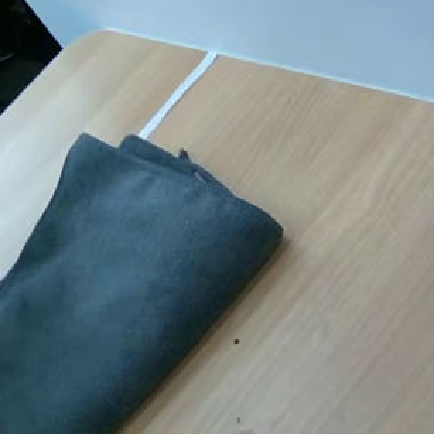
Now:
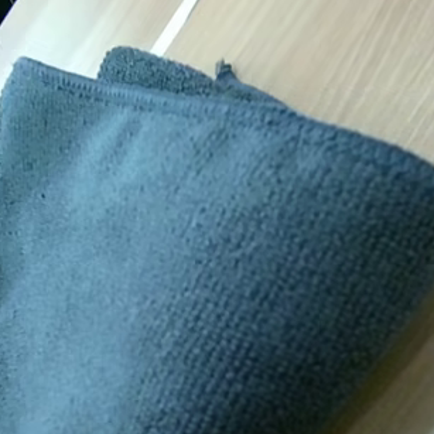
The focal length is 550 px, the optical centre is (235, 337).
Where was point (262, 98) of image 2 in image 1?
[201, 171]
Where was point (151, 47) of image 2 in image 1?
[139, 132]
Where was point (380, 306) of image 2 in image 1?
[240, 249]
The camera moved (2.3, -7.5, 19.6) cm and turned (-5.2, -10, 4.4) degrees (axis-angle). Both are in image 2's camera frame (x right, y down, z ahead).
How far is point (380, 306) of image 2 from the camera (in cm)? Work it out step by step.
Match in image 1: (240, 249)
Lens distortion: small
Without the rotation = (240, 249) rotated by (5.2, 10, -4.4) degrees = (329, 191)
Parallax in y = 191 - 306 = -115 px
Pixels from centre = 191 - 337 = -146 px
Depth = (focal length · move down - pixels from centre · move ahead) / parallax = (550 · (-7.5) - (-146) · 19.6) / (-115) = (-4125 - (-2861.6)) / (-115) = -1263.4 / (-115) = 11.0 cm
